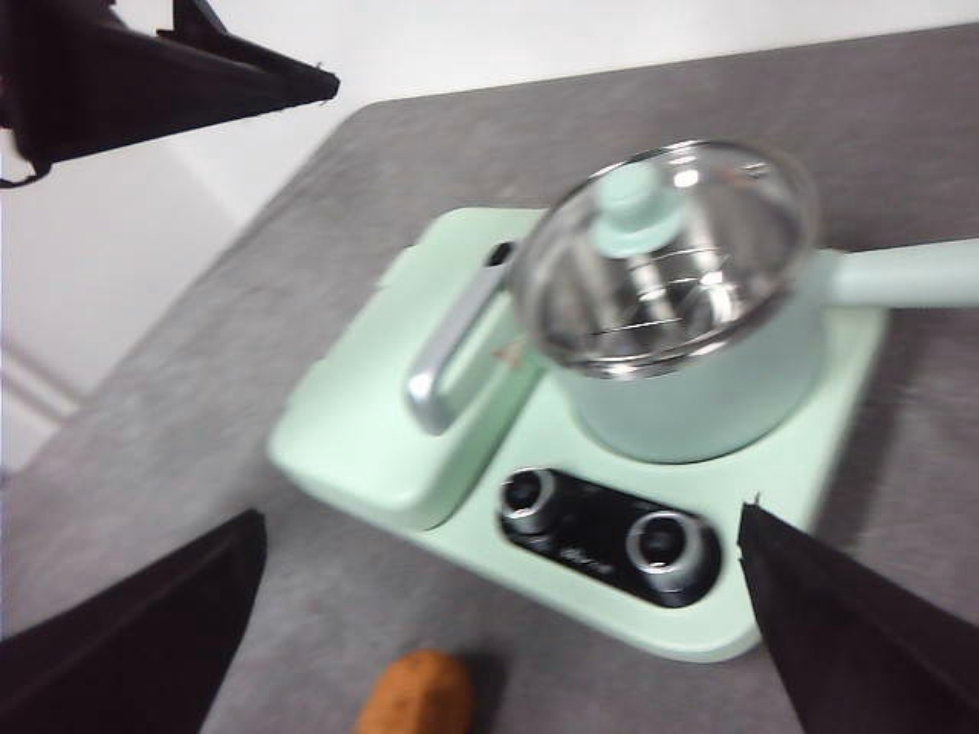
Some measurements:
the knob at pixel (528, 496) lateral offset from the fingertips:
Right: 1.4 centimeters
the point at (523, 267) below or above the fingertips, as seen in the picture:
Above
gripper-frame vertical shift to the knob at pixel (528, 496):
Down: 13.4 centimeters
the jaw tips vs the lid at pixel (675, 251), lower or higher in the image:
Lower
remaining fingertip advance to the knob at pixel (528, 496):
22.5 centimeters
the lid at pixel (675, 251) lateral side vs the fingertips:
Right
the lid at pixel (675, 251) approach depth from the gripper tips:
23.9 centimeters
